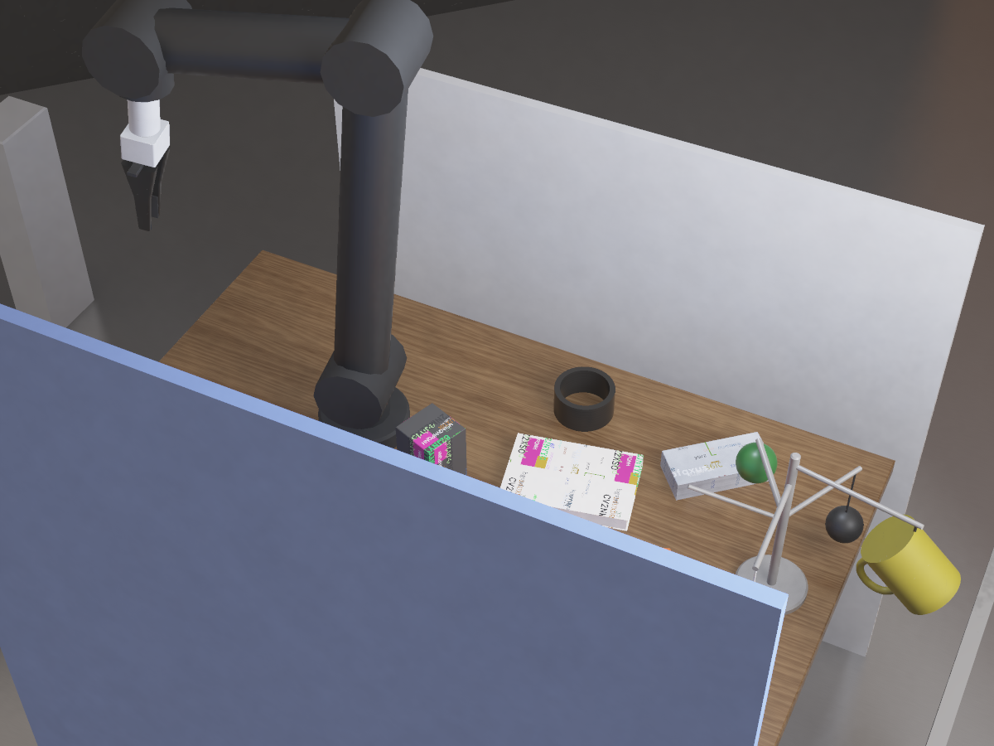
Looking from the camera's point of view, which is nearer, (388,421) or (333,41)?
(333,41)

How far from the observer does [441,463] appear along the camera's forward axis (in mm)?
2157

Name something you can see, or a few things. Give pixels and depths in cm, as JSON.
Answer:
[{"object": "ball", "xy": [754, 463], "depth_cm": 212.1}]

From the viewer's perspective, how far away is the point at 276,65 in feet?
6.29

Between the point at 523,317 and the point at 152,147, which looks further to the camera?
the point at 523,317

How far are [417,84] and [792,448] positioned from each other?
89.7 centimetres

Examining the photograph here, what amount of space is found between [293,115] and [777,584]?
2.67m

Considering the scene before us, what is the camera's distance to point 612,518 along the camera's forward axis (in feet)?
7.35

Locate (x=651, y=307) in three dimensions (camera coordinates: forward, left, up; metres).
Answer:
(2.766, -0.272, 0.115)

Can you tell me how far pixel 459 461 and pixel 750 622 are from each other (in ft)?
2.46

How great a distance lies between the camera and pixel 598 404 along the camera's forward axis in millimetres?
2362

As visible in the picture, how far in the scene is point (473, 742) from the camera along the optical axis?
1900 millimetres

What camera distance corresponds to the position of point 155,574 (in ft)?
6.54

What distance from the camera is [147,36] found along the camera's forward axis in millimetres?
1937

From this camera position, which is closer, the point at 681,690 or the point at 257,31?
the point at 681,690

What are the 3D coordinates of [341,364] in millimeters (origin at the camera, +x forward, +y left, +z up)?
(2266, 224, 13)

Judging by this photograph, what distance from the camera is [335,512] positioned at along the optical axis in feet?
5.62

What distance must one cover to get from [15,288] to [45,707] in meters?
1.54
